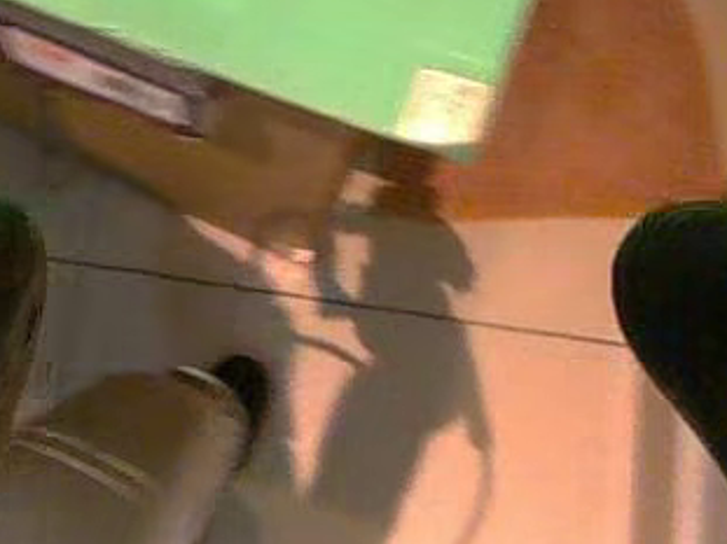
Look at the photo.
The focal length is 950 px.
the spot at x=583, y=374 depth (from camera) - 852 millimeters
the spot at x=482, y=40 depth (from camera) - 348 millimeters
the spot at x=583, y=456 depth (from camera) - 841 millimeters
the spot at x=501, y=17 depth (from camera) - 351 millimeters
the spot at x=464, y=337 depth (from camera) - 848 millimeters
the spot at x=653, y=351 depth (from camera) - 102 millimeters
